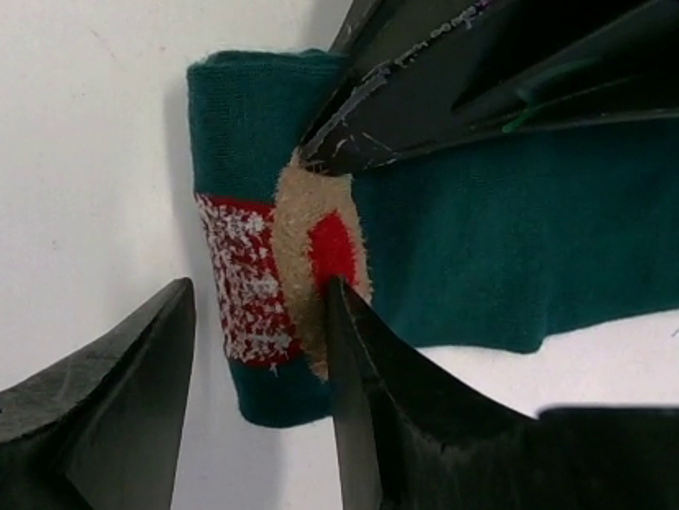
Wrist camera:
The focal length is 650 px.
Query: From where this photo was taken, how far away is the dark green sock at (x=563, y=236)? Give it in cm. Return JSON.
Result: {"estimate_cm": 18.7}
Query: Which has more distance from the camera: the spot at pixel (x=648, y=478) or the spot at pixel (x=604, y=184)? Return JSON.
Result: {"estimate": "spot at pixel (x=604, y=184)"}
Query: please estimate depth for the spot at pixel (x=59, y=2)
Give it in cm. Return JSON.
Result: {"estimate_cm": 13.9}
Query: Check whether the distance from the camera to the spot at pixel (x=89, y=374) is below 4 cm. Return JSON.
Result: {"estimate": false}
Query: Which is the far one, the spot at pixel (x=289, y=443) or the spot at pixel (x=435, y=125)? Return JSON.
Result: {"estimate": "spot at pixel (x=289, y=443)"}
Query: is the spot at pixel (x=79, y=86) further away than 6 cm from cam
Return JSON.
Result: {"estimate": true}
